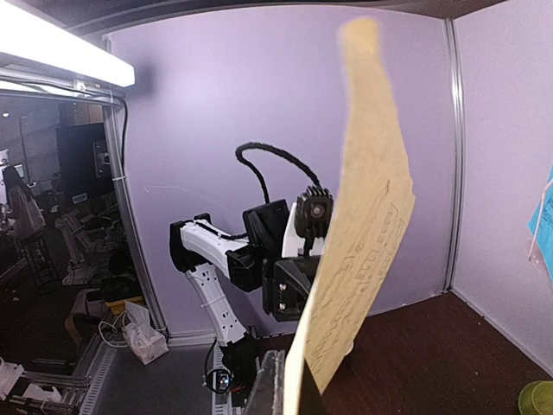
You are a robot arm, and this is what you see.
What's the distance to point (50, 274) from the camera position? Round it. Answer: 263 centimeters
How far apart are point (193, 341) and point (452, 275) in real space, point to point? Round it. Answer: 93 centimeters
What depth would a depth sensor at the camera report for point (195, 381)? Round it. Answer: 66 centimeters
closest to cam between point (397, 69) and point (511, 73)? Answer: Point (511, 73)
